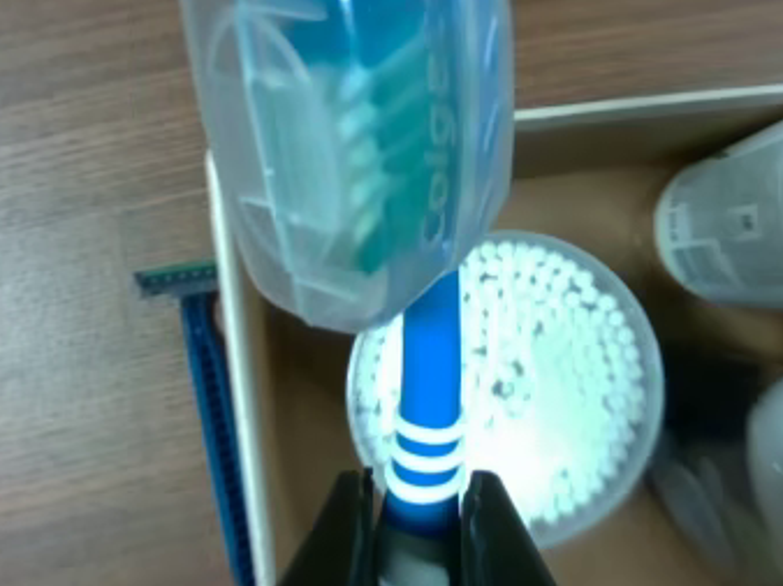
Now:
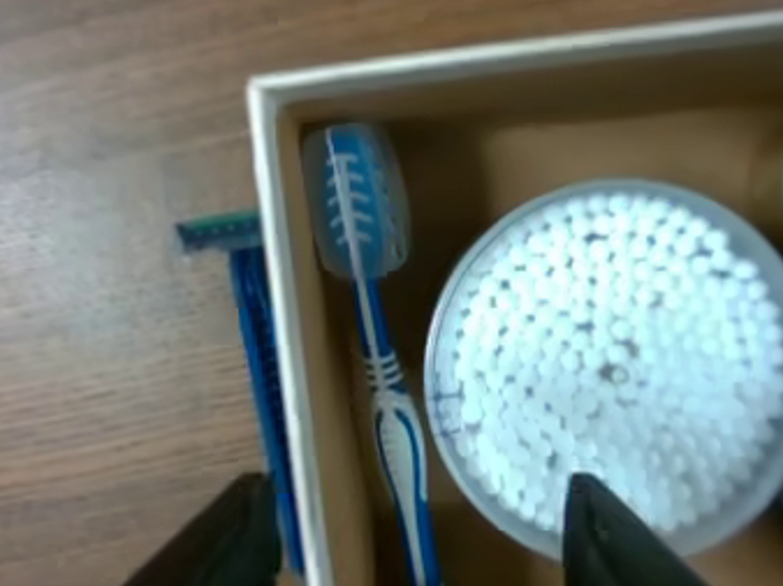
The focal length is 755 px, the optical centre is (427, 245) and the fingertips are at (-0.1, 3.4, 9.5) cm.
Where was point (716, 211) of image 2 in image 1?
[582, 256]
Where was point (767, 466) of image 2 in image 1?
[629, 463]
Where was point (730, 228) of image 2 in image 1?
[595, 269]
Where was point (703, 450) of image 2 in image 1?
[577, 451]
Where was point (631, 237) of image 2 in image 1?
[516, 277]
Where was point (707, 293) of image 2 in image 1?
[578, 321]
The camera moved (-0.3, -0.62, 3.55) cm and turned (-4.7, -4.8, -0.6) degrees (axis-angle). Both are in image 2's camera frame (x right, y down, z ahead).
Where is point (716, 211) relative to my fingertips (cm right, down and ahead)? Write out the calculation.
In image 1: (582, 256)
Lens distortion: small
Without the rotation = (582, 256) rotated by (4.7, 4.8, 0.6) degrees = (650, 196)
Disparity in x = 650 - 716 = -66 px
Pixels from centre = 650 - 427 = 223 px
Depth = (focal length * move right - pixels from centre * move ahead) / disparity = (755 * (-0.3) - 223 * 3.55) / (-66) = (-226.5 - 791.65) / (-66) = -1018.15 / (-66) = 15.4 cm
Right of the camera = (x - centre x) * depth / focal length = (716 - 427) * 15.4 / 755 = 5.9 cm
Down from the camera = (y - centre y) * depth / focal length = (211 - 245) * 15.4 / 755 = -0.7 cm
From the fingertips = (right, down, depth) - fingertips = (5.9, -0.7, 15.4) - (-0.1, 3.4, 9.5) = (6.0, -4.1, 5.9) cm
Between the fingers? no
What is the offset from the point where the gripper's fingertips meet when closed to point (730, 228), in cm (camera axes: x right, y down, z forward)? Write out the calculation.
In image 1: (595, 269)
Lens distortion: small
Without the rotation = (595, 269) rotated by (4.7, 4.8, 0.6) degrees = (663, 209)
Disparity in x = 663 - 730 = -67 px
Pixels from centre = 663 - 427 = 236 px
Depth = (focal length * move right - pixels from centre * move ahead) / disparity = (755 * (-0.3) - 236 * 3.55) / (-67) = (-226.5 - 837.8) / (-67) = -1064.3 / (-67) = 15.9 cm
Right of the camera = (x - centre x) * depth / focal length = (730 - 427) * 15.9 / 755 = 6.4 cm
Down from the camera = (y - centre y) * depth / focal length = (228 - 245) * 15.9 / 755 = -0.4 cm
From the fingertips = (right, down, depth) - fingertips = (6.4, -0.4, 15.9) - (-0.1, 3.4, 9.5) = (6.5, -3.8, 6.4) cm
Between the fingers? no
